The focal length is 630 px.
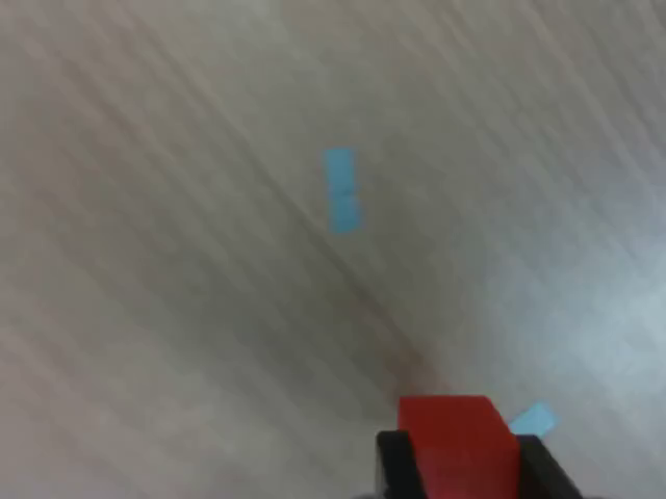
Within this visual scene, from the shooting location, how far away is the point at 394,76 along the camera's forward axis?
0.556ft

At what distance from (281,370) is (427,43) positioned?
0.335 feet

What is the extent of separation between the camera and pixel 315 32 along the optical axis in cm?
16.6

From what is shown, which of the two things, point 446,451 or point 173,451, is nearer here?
point 446,451

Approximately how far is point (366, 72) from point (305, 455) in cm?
11.7

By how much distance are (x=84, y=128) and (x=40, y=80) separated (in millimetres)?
16

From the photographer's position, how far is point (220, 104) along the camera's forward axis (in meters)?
0.170

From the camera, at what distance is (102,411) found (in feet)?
0.637

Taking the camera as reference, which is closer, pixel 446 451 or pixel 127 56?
pixel 446 451

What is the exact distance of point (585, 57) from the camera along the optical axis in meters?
0.169

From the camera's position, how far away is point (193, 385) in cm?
19.2

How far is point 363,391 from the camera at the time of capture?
194 mm

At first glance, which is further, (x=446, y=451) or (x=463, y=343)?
(x=463, y=343)

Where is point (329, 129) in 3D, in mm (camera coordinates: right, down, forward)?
(-1, -33, 173)

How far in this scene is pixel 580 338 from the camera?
0.191 m

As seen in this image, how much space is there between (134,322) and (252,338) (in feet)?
0.113

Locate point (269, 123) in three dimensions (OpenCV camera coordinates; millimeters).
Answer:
(-17, -35, 172)

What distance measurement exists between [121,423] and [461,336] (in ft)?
0.349

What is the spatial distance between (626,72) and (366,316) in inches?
3.81

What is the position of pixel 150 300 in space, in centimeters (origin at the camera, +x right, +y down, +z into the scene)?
(-5.3, 1.4, 18.5)

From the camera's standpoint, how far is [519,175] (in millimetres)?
177

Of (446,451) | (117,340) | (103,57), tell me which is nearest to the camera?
(446,451)

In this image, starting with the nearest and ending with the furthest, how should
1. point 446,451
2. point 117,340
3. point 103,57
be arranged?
1. point 446,451
2. point 103,57
3. point 117,340
